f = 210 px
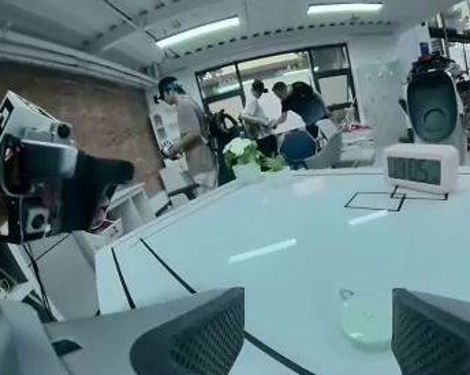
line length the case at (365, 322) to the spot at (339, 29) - 18.0 feet.
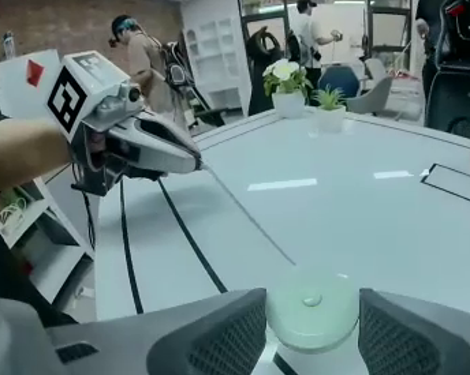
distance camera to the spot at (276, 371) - 0.3 feet.
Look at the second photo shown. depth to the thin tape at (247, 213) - 0.8 feet.
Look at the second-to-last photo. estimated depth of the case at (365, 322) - 0.4 feet.
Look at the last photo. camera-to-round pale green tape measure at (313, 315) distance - 0.3 feet.
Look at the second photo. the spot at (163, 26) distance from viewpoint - 10.9 feet.
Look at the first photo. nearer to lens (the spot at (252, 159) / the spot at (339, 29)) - The spot at (252, 159).
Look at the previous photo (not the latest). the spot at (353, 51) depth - 12.0 feet.
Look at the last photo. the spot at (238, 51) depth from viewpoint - 12.1 feet.
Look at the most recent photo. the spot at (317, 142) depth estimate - 1.2 feet.
